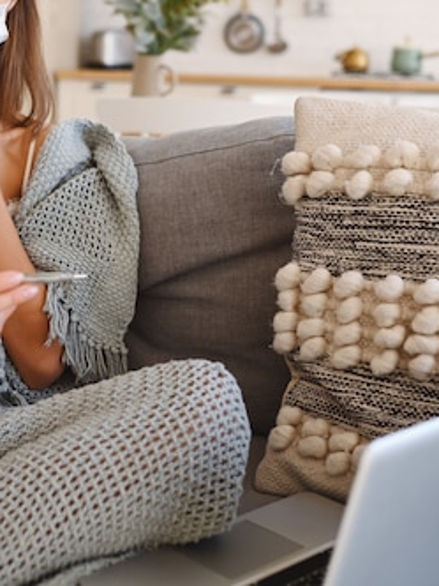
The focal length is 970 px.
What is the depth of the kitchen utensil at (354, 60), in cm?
421.9
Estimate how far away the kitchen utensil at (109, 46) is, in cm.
436.7
